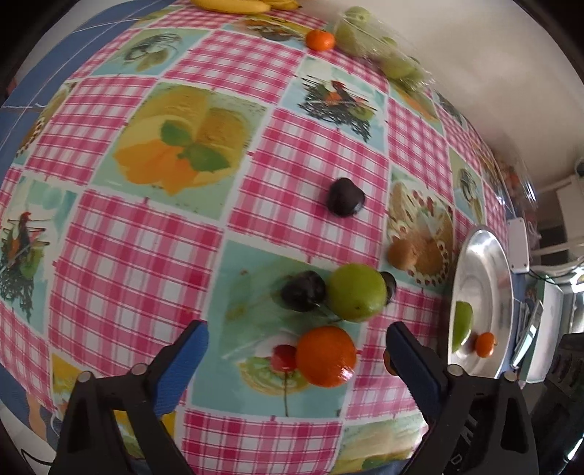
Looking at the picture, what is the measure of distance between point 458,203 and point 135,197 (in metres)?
0.358

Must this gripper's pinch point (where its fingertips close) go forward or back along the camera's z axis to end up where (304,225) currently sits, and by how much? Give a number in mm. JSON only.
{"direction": "forward", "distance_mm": 30}

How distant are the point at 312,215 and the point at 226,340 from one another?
0.350ft

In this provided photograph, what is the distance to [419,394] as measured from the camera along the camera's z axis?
0.217 feet

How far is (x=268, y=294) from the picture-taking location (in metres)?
0.145

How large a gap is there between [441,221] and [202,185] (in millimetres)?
248

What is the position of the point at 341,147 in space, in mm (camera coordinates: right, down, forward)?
(42, -101, 184)

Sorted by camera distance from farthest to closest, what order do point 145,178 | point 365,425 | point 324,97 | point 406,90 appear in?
point 406,90, point 324,97, point 365,425, point 145,178

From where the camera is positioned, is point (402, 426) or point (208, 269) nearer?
point (208, 269)

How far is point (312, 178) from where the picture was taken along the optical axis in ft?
0.555

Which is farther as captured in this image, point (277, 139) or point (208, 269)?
point (277, 139)

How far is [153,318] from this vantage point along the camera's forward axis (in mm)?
117

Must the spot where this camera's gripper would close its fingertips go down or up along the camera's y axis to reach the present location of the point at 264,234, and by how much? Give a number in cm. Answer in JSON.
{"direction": "up", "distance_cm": 5.0}

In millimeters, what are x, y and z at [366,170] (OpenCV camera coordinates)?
(65, -80, 189)

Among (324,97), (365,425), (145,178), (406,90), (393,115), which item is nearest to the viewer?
(145,178)

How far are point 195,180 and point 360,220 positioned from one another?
0.434 ft

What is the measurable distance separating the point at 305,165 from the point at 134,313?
16.5 cm

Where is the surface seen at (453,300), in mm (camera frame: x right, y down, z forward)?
(143, 39, 165)

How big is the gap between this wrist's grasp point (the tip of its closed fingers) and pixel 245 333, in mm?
36

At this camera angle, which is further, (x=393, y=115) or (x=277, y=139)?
(x=393, y=115)

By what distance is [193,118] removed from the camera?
0.466 feet

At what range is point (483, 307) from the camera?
0.792 ft

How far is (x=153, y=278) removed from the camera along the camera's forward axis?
0.121 metres

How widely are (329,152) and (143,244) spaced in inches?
6.41

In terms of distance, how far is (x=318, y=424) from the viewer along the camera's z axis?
0.458 ft

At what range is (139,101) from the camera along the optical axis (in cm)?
12.6

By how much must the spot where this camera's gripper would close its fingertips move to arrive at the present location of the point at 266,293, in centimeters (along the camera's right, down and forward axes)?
(-1.9, -1.1, 1.4)
